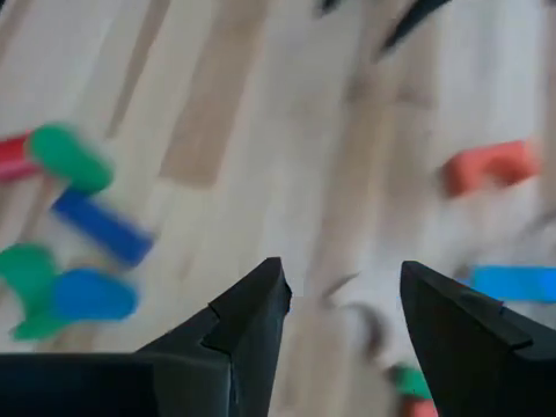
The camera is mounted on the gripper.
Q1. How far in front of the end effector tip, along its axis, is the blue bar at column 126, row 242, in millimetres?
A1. 150 millimetres.

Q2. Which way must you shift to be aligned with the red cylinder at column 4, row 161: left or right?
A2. Left.

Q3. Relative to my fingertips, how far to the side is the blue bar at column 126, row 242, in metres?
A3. Left by 0.143 metres.

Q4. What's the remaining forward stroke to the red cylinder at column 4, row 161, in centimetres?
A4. 16.9 centimetres.

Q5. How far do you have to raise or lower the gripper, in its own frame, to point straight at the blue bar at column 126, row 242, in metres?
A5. Down by 0.062 metres.

